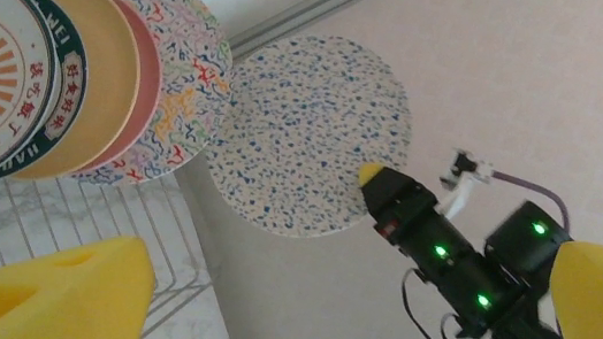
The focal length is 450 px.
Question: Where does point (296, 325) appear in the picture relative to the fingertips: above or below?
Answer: below

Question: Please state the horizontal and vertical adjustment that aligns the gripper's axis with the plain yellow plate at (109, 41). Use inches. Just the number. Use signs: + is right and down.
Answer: (-8.9, 2.6)

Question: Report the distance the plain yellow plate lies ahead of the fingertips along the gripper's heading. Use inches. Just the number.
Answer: 12.8

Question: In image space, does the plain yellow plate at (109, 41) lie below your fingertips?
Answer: no

